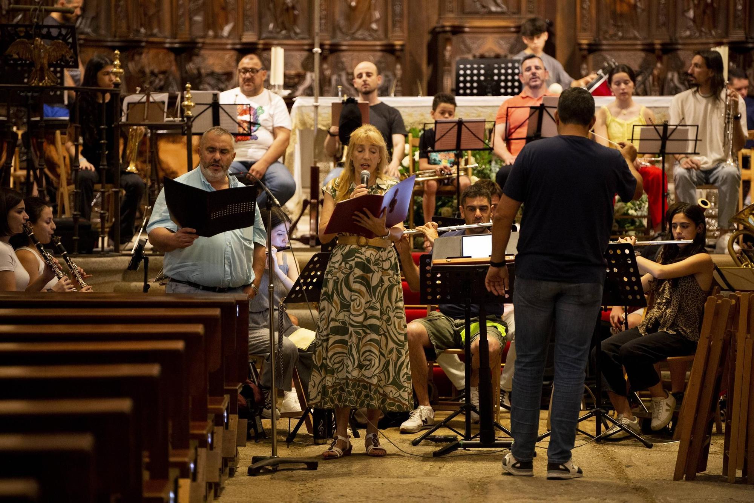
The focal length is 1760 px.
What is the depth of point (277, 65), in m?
17.574
